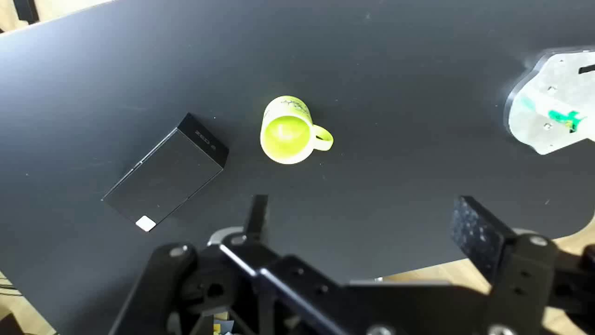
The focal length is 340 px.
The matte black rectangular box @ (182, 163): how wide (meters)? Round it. 0.10 m
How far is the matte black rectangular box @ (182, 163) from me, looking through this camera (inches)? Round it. 22 in
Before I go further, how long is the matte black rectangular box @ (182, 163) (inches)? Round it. 8 in
